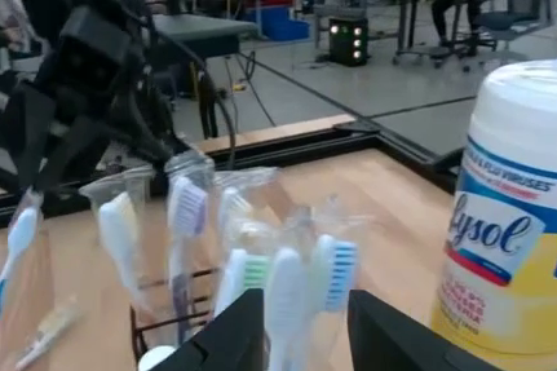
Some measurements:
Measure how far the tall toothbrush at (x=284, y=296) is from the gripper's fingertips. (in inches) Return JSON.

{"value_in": 1.4}

